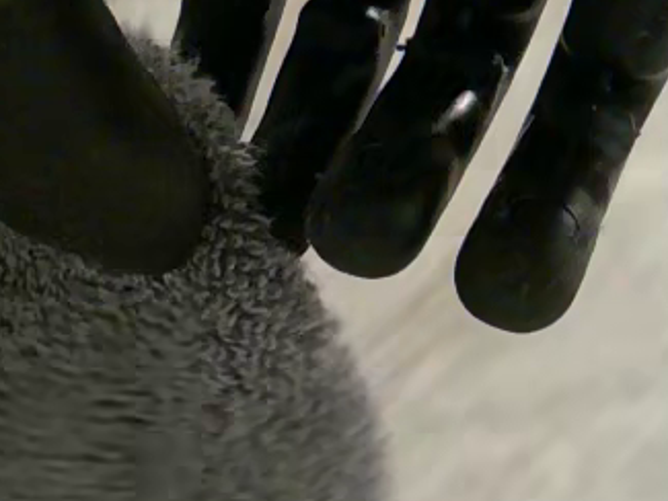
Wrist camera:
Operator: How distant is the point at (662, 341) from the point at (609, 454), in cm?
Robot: ~10.1cm
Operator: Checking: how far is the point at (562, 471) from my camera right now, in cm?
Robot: Somewhere near 58.8cm.
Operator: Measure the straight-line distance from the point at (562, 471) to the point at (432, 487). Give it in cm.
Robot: Straight line: 9.4cm.
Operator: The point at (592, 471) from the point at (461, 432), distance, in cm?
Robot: Just about 9.6cm.
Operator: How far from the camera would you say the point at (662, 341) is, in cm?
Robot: Approximately 63.3cm.
